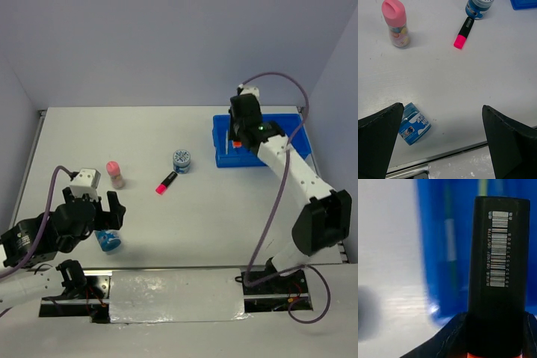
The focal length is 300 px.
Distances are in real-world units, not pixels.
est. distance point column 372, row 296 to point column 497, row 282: 26 cm.
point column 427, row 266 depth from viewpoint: 28 cm.
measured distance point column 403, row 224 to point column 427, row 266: 11 cm.
